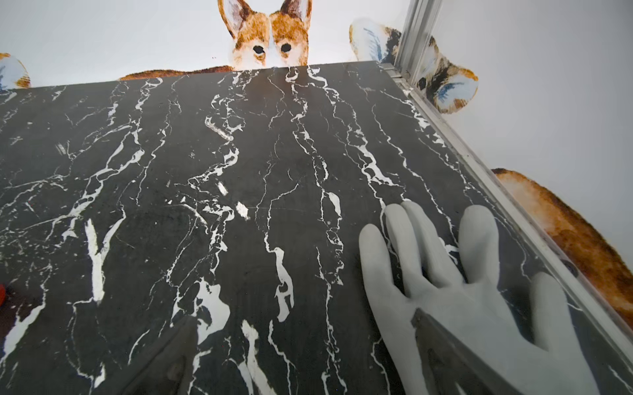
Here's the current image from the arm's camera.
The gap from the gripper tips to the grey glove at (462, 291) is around 4.3 inches.
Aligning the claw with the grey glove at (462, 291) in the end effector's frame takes 3.9 inches right and 1.0 inches down.
